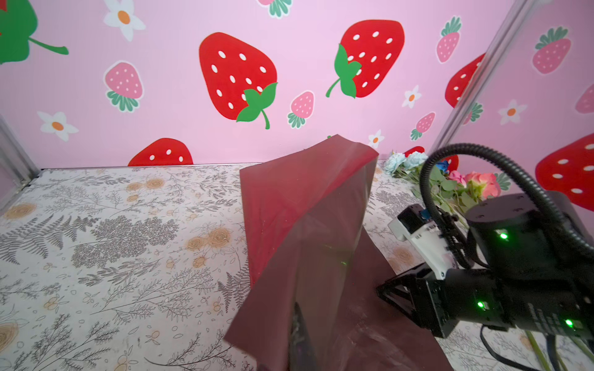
- pixel <377, 131> depth: 0.676 metres.
- direct distance pixel <274, 101>–pixel <49, 206>: 0.512 metres.
- camera proximity pixel <274, 101> vs pixel <390, 251>: Pixel <390, 251>.
- closer to camera (pixel <224, 153> vs pixel <225, 313>): Pixel <225, 313>.
- distance camera to pixel <49, 206>: 0.399 metres.
- measured depth of pixel <93, 233>: 0.368 metres.
